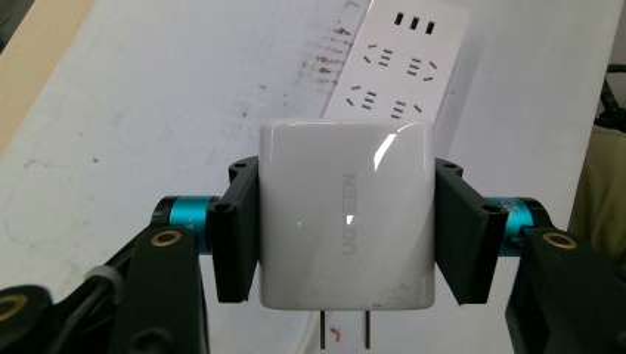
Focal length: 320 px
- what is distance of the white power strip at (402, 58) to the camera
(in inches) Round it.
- Approx. 11 inches.
